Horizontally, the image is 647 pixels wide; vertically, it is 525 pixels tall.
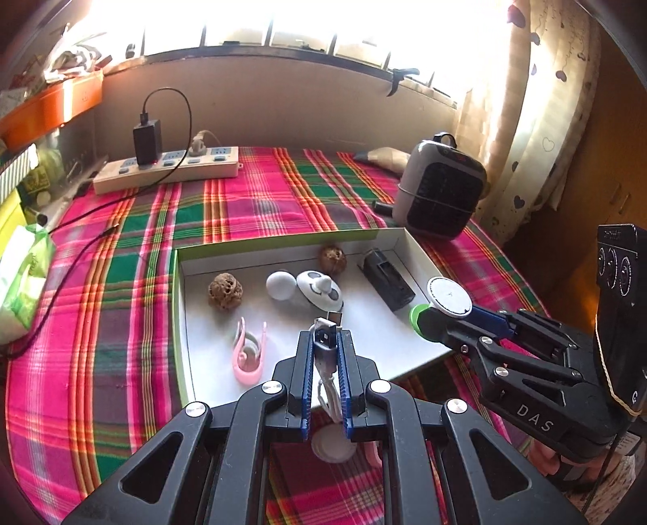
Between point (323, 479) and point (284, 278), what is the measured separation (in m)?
0.158

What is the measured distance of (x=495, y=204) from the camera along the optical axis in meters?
0.746

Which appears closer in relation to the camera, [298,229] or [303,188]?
[298,229]

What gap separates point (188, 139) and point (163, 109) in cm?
9.7

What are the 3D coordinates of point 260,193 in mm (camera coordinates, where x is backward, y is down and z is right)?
(-325, -113, -88)

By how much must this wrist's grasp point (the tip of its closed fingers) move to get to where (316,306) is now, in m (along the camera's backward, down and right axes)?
(-0.087, -0.007, -0.006)

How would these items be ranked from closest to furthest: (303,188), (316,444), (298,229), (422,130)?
(316,444), (298,229), (303,188), (422,130)

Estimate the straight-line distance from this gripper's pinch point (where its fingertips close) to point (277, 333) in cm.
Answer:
7.3

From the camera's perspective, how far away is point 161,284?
0.195 meters

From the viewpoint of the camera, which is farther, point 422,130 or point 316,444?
point 422,130

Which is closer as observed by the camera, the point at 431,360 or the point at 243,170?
the point at 431,360

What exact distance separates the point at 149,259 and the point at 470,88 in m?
0.680

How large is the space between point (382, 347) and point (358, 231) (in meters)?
0.117

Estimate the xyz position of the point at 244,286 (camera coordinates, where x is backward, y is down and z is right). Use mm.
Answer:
(-214, 10, -70)

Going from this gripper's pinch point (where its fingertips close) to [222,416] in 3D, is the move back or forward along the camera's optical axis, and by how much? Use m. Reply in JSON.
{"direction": "back", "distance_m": 0.064}

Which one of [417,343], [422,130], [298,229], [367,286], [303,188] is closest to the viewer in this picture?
[417,343]

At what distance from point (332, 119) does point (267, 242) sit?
442 mm

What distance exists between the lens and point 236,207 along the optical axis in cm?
29.0

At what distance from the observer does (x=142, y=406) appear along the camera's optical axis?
12.5 centimetres

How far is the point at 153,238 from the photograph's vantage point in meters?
0.231

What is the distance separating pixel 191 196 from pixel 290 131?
0.318 m

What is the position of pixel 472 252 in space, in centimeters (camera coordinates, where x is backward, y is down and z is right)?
(-35.2, -3.7, 24.1)

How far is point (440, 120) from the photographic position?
546 mm

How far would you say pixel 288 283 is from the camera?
20.3 centimetres

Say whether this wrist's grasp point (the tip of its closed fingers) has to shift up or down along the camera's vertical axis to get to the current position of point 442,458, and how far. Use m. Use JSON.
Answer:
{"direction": "down", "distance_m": 0.022}

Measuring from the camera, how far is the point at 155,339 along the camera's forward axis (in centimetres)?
16.3

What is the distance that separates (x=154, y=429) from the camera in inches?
4.63
